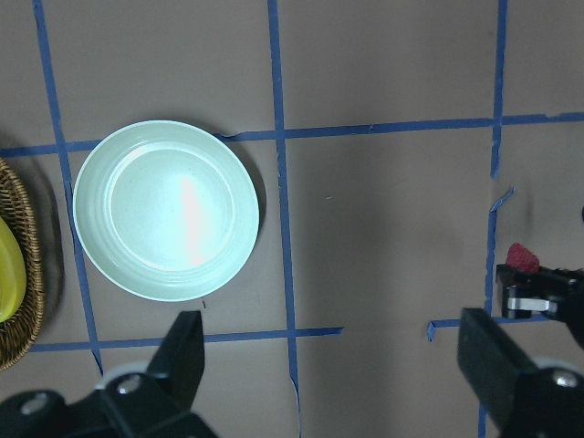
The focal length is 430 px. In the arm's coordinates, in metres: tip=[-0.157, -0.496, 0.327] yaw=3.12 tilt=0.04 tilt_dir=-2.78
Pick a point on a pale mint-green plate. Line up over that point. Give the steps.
Pale mint-green plate: at (167, 212)
Going straight down, the gripper lands at: (304, 197)
Error right in the image ≈ -0.154 m
Error up in the image ≈ -0.012 m
Image right, in the arm's axes = (cos(yaw), sin(yaw)) = (cos(3.12), sin(3.12)) = (-1.000, 0.022)
Image up, in the arm's axes = (-sin(yaw), cos(yaw)) = (-0.022, -1.000)
Move = error right × image right + error up × image up = -0.154 × (-1.000, 0.022) + (-0.012) × (-0.022, -1.000) = (0.154, 0.009) m
New position = tip + move = (-0.157, -0.496) + (0.154, 0.009) = (-0.003, -0.487) m
Length of the move = √(0.154² + 0.009²) = 0.154 m
Lined up already (within 0.02 m)? 0.154 ≥ 0.02, so no
